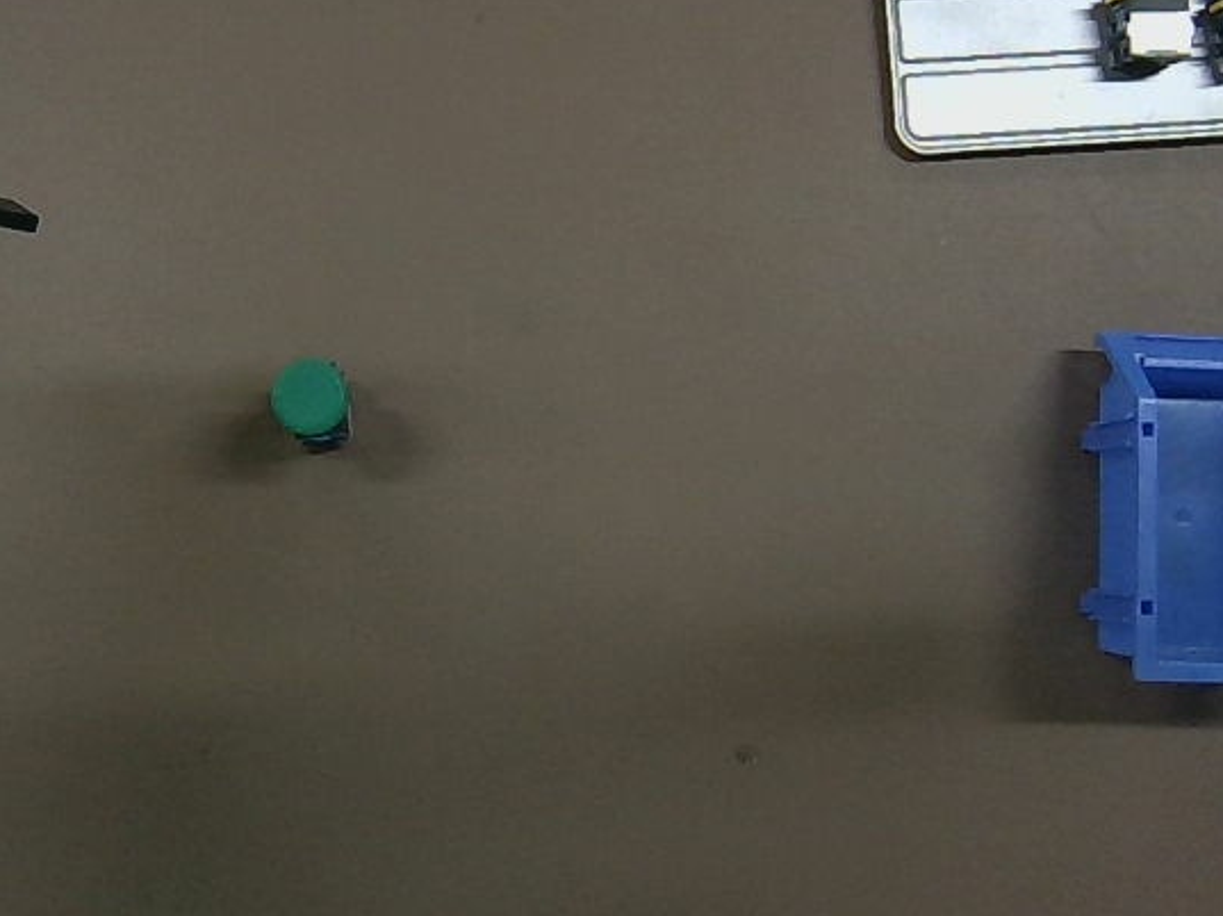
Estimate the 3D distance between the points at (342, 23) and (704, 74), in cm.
20.5
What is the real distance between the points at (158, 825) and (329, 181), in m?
0.362
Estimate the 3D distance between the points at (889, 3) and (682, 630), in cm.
37.0
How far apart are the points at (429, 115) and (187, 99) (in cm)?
13.5
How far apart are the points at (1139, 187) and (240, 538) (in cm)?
53.2
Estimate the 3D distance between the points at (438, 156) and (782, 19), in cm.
20.8
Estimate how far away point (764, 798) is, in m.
0.838
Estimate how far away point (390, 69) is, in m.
0.873
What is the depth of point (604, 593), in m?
0.843
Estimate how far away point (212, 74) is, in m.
0.872
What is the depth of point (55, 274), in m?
0.856
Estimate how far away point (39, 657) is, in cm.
84.2
